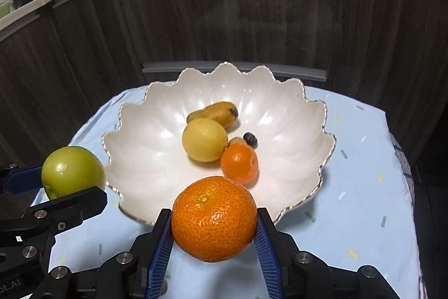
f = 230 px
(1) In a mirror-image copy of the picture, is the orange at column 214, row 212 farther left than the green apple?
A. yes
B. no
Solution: A. yes
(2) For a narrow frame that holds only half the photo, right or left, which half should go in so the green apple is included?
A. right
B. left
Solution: B. left
